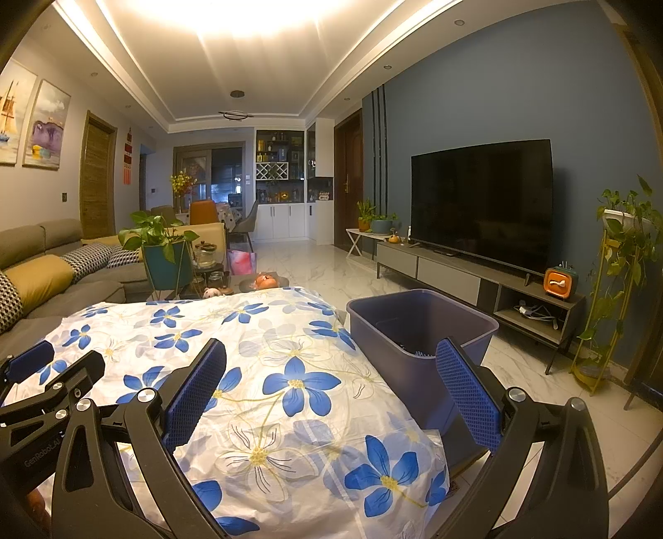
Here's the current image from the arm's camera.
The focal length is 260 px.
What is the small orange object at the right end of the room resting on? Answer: The small orange object is on the long, low grey cabinet.
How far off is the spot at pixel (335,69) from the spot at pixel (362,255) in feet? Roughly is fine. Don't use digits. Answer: nine feet
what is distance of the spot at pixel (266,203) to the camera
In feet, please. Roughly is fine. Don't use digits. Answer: sixteen feet
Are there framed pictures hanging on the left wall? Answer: Yes
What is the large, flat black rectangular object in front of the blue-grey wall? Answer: A television
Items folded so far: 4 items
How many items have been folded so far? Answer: 4 items have been folded so far.
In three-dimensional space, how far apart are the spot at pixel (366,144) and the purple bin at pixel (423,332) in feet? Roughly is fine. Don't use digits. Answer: eleven feet
